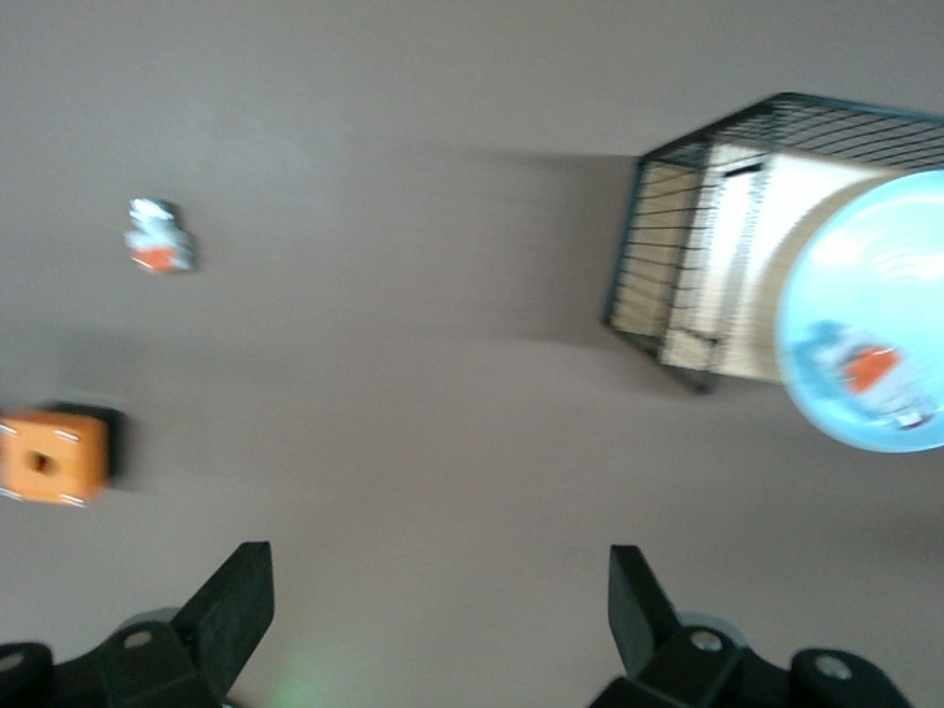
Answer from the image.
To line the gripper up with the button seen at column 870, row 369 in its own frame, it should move 27.7 cm right and 3.7 cm up.
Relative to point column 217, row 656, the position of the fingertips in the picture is higher.
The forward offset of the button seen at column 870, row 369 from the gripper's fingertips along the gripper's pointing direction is 22.4 cm.
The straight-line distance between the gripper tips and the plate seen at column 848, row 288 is 35.7 cm.
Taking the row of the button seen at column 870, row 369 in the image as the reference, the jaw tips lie below it.
